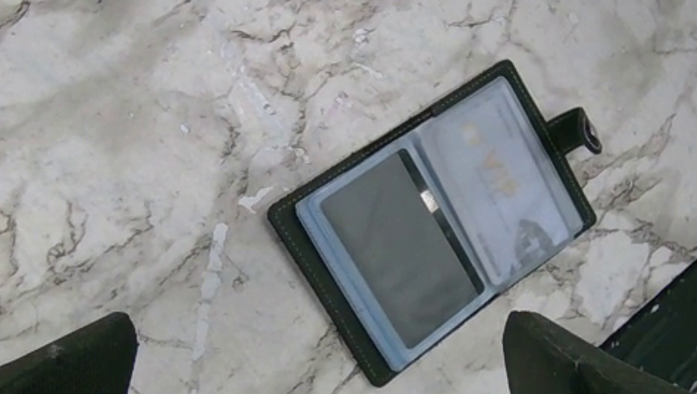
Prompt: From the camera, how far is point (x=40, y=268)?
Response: Around 0.268 m.

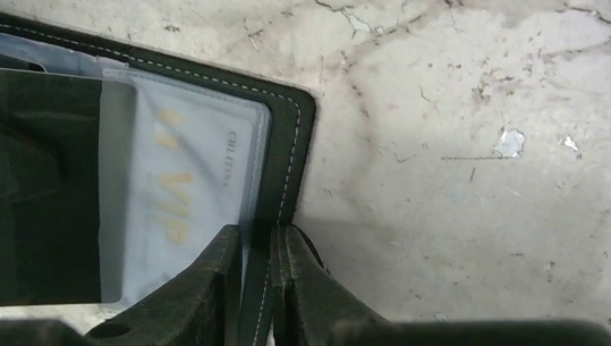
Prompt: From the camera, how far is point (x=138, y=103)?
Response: Around 0.146 m.

